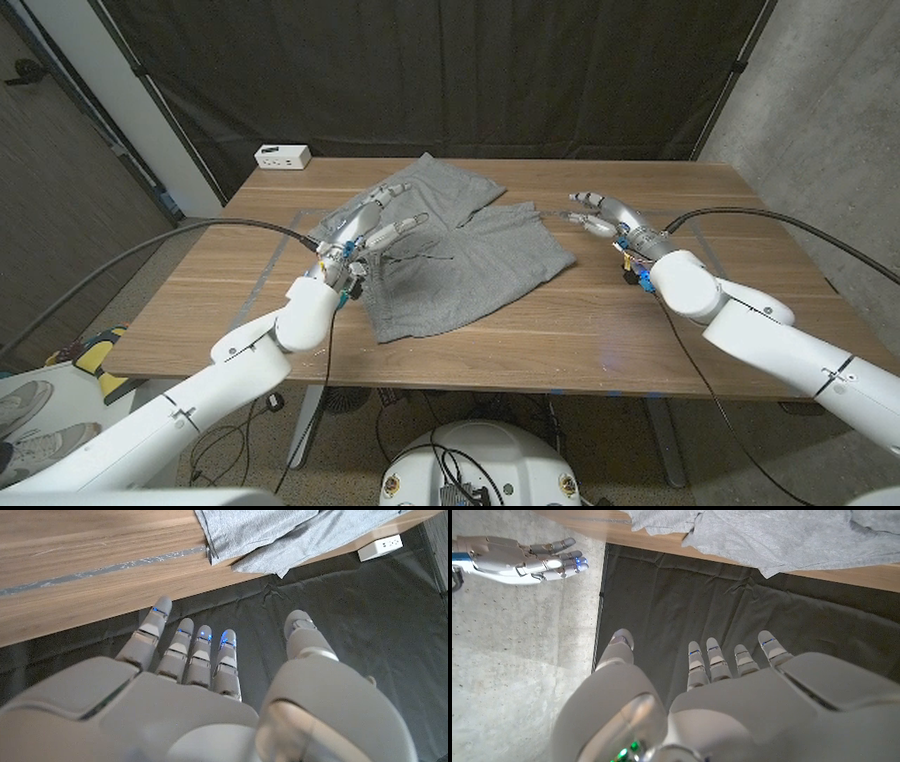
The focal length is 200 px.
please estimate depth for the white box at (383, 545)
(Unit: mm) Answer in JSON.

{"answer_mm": 768}

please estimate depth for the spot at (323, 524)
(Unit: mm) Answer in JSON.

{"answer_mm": 372}

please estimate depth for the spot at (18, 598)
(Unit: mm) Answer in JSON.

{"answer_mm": 261}

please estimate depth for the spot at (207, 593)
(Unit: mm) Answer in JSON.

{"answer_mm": 612}

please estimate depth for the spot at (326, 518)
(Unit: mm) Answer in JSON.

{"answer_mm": 349}

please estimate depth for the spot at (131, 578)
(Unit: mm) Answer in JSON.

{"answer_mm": 332}

